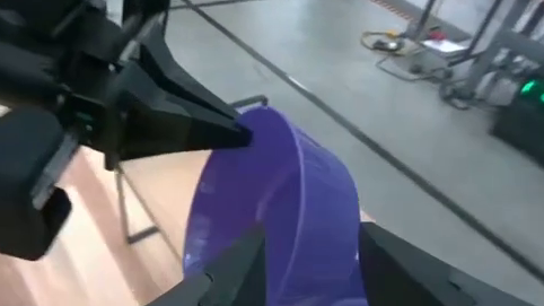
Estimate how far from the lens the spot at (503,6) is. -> 314.0 centimetres.
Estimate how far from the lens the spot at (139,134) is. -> 19.6 centimetres.
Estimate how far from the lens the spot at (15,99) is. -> 17.1 centimetres.
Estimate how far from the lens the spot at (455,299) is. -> 6.0 centimetres.
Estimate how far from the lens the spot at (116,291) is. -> 44.7 centimetres.
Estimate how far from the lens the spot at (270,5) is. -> 398.3 centimetres.
